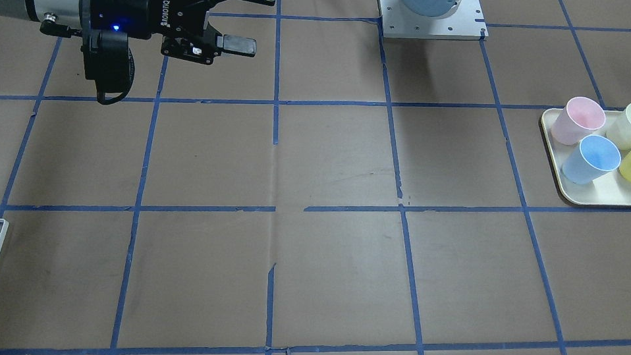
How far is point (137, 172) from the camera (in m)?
0.875
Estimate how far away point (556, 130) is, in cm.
93.3
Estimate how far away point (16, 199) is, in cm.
83.6
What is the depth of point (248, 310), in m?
0.764
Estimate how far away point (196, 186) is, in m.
0.868
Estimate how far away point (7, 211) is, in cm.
82.3
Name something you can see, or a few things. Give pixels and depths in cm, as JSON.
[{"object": "pink plastic cup", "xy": [579, 116], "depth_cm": 93.7}]
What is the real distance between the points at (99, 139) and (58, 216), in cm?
16.3
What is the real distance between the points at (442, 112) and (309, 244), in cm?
40.7
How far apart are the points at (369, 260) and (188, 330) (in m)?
0.324
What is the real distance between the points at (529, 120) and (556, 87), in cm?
12.1
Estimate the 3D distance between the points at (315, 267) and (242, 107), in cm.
36.3
